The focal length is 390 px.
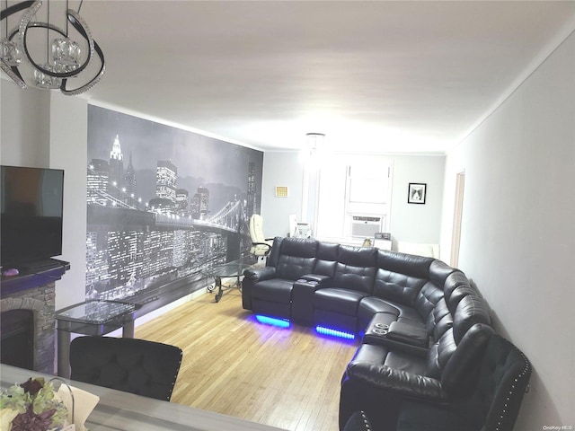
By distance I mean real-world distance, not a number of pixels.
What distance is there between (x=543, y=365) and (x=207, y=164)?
204 inches

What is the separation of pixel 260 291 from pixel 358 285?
1.31 m

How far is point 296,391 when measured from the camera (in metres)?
3.45

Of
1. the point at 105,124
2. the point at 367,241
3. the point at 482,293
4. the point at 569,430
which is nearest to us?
the point at 569,430

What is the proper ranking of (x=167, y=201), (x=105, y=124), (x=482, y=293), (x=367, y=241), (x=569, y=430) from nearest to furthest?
(x=569, y=430), (x=482, y=293), (x=105, y=124), (x=167, y=201), (x=367, y=241)

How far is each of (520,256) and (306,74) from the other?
1.78m

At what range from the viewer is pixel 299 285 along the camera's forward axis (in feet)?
16.4

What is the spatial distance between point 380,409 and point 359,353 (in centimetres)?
76

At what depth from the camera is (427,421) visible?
224 centimetres

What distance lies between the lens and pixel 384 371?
2562mm

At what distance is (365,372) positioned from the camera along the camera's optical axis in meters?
2.57

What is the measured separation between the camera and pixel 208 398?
3.28 m

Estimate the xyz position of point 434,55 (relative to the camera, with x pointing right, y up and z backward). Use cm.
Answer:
(83, 91, -220)

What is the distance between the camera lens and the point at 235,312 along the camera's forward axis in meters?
5.53

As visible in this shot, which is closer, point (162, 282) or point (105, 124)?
point (105, 124)

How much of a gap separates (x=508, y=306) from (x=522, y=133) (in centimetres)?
114

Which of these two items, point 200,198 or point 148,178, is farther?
point 200,198

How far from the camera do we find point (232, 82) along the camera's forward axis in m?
2.97

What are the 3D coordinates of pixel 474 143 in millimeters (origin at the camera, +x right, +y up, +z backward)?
(2081, 803, -4332)

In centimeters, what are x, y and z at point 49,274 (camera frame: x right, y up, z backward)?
(-199, -49, -327)

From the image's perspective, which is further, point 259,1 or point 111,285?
point 111,285

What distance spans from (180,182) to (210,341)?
7.33 feet

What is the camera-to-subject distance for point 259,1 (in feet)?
5.35
